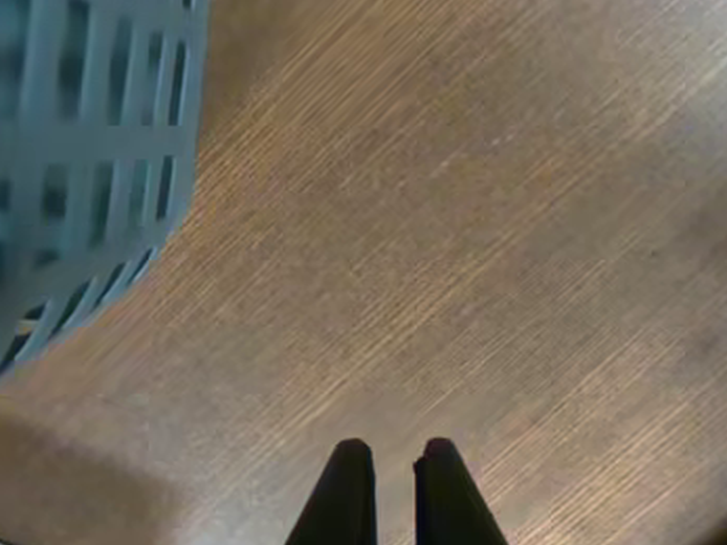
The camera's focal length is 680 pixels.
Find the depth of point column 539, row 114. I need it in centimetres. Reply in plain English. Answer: Looking through the camera, point column 539, row 114 is about 24.8 centimetres away.
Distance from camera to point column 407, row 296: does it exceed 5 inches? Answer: Yes
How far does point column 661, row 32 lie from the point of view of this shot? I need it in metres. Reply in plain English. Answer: In this image, the depth of point column 661, row 32 is roughly 0.235 metres.
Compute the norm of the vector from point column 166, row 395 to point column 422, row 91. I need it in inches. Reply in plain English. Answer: The distance of point column 166, row 395 from point column 422, row 91 is about 6.4 inches.
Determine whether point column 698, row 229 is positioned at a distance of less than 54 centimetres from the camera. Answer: Yes
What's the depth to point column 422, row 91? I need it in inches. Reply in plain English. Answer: In camera coordinates, point column 422, row 91 has a depth of 10.0 inches.
